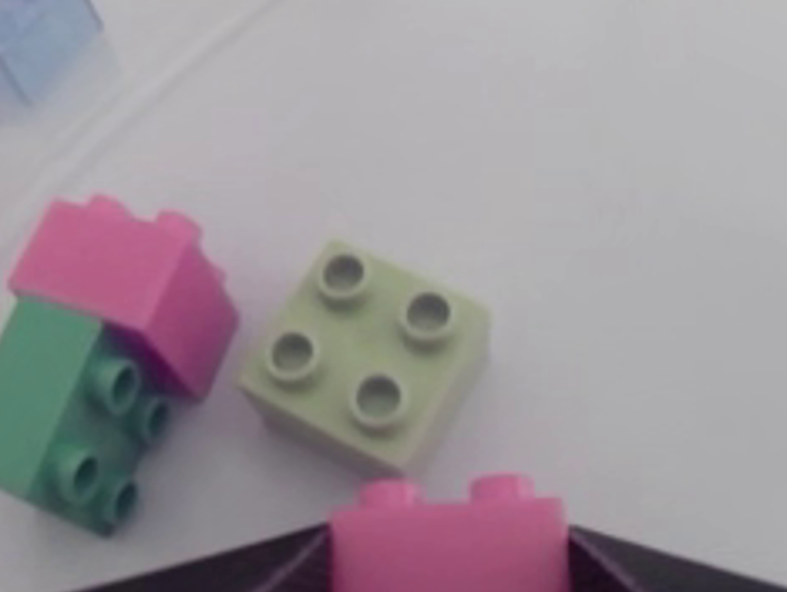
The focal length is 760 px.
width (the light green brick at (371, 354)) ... 3.3 cm
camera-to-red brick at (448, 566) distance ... 9.5 cm
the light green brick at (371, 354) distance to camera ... 12.3 cm
